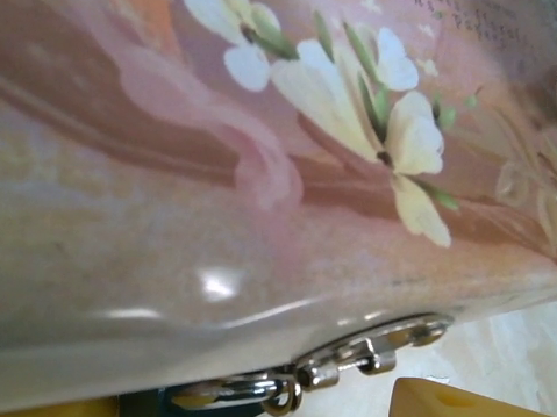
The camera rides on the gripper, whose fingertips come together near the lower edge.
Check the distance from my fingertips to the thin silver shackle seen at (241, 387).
0.012 meters.
